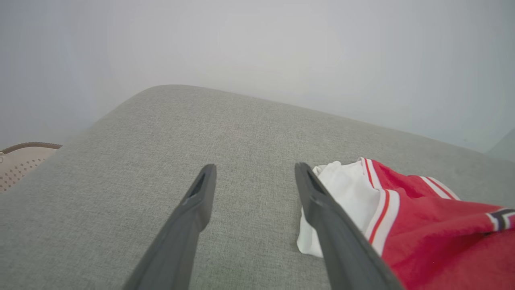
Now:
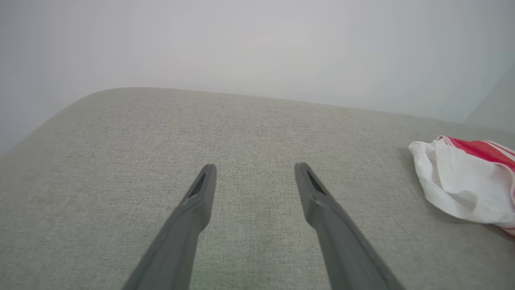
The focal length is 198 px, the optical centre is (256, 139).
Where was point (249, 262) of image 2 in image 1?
[294, 227]
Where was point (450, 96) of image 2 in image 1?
[475, 126]
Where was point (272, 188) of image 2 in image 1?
hidden
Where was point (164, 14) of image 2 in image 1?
[222, 26]
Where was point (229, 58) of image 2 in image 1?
[271, 69]
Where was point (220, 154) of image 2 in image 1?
[269, 148]
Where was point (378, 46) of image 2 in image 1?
[408, 72]
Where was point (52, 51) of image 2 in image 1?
[121, 46]
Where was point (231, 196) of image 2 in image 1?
[279, 181]
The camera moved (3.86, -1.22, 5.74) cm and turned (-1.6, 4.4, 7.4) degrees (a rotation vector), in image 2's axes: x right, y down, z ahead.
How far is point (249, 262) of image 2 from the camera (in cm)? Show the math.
In image 1: (294, 227)
Lens distortion: small
Corrected for the turn = (294, 227) rotated by (1.6, -4.4, -7.4) degrees = (288, 215)
Shift in y = 215 - 262 = -47 px
Pixels from centre = 215 - 139 = 76 px
Depth = (focal length · move down - pixels from centre · move ahead) / shift = (198 · (-1.22) - 76 · 5.74) / (-47) = (-241.56 - 436.24) / (-47) = -677.8 / (-47) = 14.4 cm
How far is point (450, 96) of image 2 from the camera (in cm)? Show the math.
In image 1: (475, 126)
Lens distortion: too large to triangulate
Depth ≈ 55.1 cm
